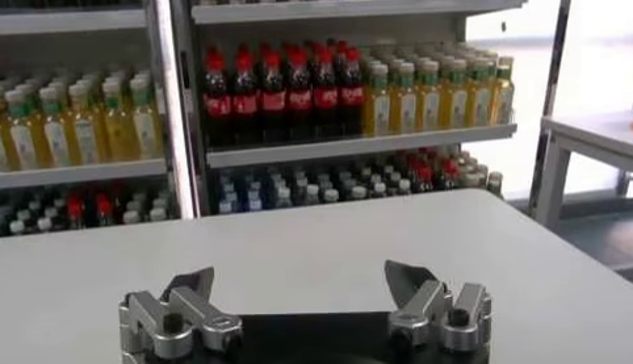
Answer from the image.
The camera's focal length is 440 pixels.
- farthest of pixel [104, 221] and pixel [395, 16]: pixel [395, 16]
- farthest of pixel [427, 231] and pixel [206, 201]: pixel [206, 201]
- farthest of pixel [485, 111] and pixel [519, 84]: pixel [519, 84]
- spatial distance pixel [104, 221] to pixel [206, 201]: 0.28 m
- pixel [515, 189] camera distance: 2.02 m
